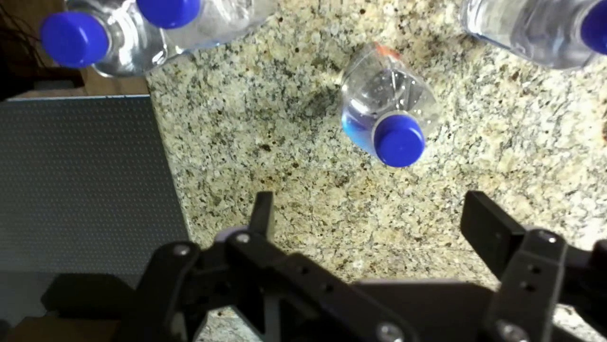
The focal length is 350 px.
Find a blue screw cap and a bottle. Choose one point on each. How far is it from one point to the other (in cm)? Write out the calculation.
Blue screw cap: pixel (72, 32), depth ≈ 19.7 cm
Bottle: pixel (389, 106), depth ≈ 23.5 cm
Offset across the image ≈ 19.1 cm
Depth offset = 23.5 − 19.7 = 3.8 cm
Distance = √(offset across the image² + depth offset²) = √(19.1² + 3.8²) = 19.5 cm
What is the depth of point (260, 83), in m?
0.385
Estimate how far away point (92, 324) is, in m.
1.842
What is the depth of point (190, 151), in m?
0.435
